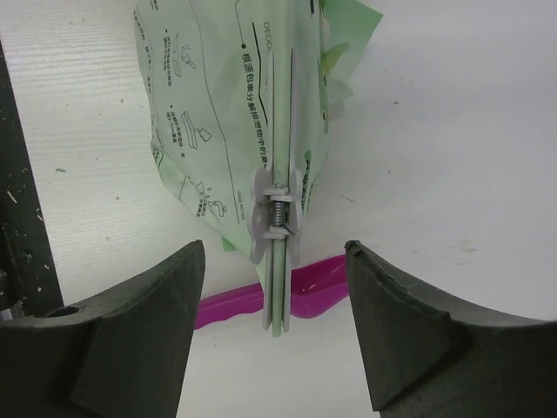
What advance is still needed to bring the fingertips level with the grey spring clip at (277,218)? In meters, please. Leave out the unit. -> 0.014
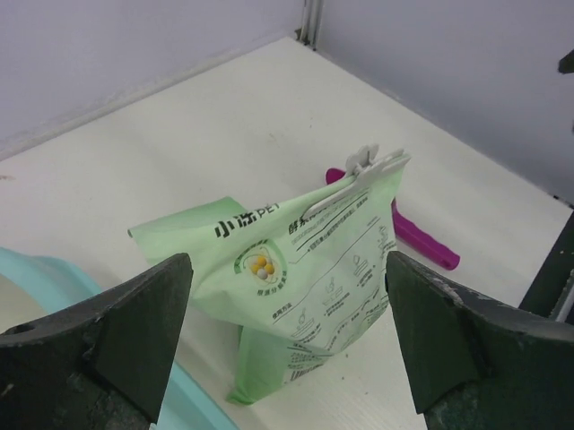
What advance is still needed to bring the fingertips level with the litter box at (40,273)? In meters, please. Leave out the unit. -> 0.074
